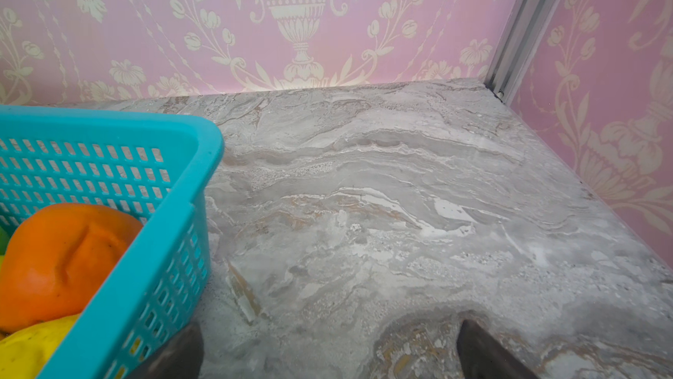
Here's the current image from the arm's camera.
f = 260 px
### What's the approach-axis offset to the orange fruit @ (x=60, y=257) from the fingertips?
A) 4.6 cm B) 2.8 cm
A

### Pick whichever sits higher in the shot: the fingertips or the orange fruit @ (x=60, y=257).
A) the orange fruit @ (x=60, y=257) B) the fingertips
A

